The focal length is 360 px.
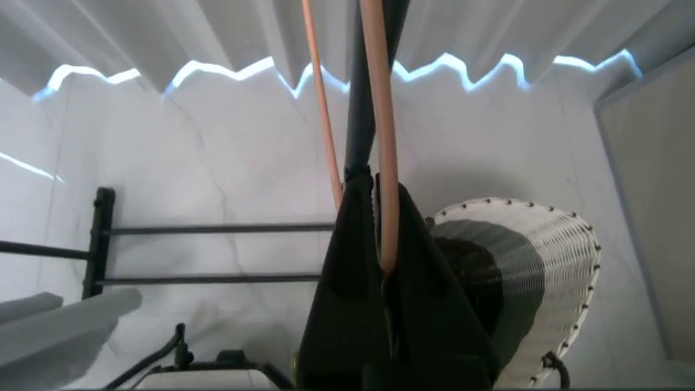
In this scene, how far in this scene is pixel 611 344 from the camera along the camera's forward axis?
1.013 metres

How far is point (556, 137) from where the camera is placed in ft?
3.822

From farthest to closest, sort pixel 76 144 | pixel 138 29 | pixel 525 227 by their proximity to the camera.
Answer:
pixel 76 144 > pixel 138 29 > pixel 525 227

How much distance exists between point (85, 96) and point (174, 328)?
801 millimetres

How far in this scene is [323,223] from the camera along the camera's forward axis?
105.9 centimetres

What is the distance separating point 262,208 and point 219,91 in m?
0.417

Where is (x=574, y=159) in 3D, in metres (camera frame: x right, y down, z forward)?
(0.731, -0.118, 1.149)

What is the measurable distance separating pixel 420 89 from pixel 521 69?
351 mm

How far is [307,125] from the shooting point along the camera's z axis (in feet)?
3.727

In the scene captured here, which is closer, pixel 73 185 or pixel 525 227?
pixel 525 227

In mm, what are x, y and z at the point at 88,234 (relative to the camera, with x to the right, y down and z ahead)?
(-772, 115, 1036)

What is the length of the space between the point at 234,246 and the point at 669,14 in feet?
4.577

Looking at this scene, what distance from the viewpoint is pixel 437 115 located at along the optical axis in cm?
116.5

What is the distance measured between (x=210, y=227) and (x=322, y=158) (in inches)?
15.42

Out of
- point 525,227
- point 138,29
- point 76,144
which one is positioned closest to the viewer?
point 525,227

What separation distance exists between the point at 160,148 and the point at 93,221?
286 millimetres

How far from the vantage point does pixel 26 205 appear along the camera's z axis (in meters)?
1.045

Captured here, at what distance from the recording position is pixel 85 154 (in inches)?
42.83

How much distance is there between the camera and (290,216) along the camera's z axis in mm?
1067

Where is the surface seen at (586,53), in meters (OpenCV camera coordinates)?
(0.769, -0.458, 1.142)

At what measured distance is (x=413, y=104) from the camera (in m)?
1.168

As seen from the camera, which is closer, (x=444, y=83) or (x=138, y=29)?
(x=138, y=29)

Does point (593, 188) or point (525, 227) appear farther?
point (593, 188)
